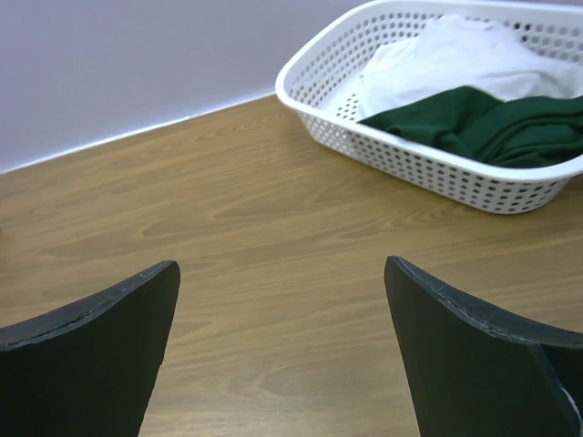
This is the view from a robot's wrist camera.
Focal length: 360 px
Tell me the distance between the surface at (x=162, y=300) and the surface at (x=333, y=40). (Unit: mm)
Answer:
463
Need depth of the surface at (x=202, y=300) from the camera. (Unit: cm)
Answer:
39.3
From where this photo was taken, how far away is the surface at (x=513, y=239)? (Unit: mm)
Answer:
329
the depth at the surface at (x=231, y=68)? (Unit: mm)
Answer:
572
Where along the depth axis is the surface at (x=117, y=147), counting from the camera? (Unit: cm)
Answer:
64.1
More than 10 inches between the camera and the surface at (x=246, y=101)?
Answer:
yep
